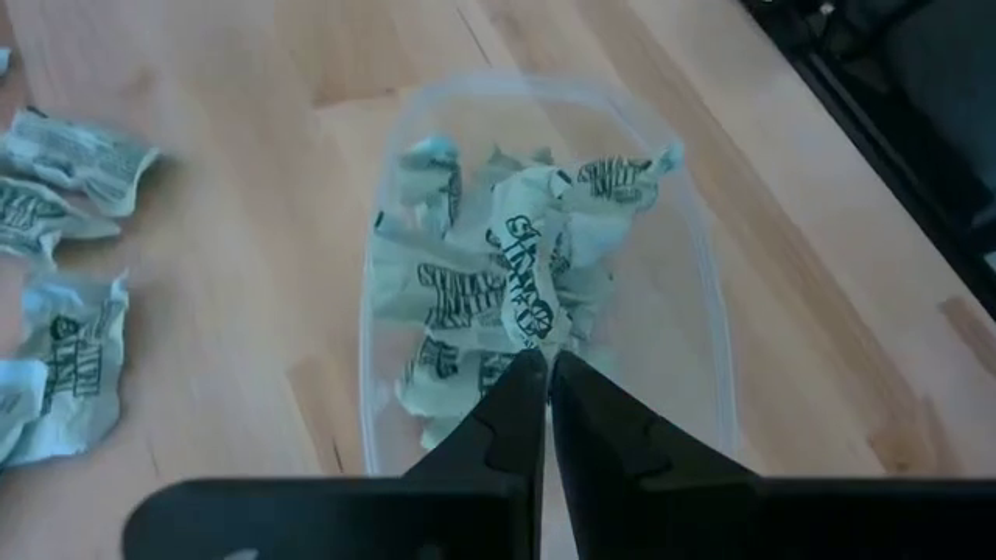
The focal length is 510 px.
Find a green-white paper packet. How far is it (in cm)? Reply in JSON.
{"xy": [84, 157], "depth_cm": 16.6}
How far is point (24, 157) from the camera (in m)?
0.161
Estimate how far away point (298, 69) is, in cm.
20.2
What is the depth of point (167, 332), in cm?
15.7
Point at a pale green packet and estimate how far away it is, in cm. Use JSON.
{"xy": [42, 220], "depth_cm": 15.5}
